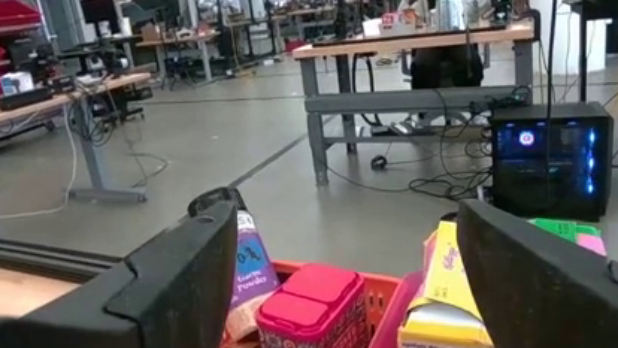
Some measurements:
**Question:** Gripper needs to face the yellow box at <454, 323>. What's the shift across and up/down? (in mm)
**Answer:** 50 millimeters right; 78 millimeters down

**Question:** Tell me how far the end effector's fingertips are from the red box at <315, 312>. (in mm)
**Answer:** about 184 millimeters

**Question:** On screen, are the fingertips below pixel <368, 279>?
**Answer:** nope

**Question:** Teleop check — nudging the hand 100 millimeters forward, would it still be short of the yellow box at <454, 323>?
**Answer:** nope

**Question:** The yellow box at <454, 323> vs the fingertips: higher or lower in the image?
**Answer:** lower

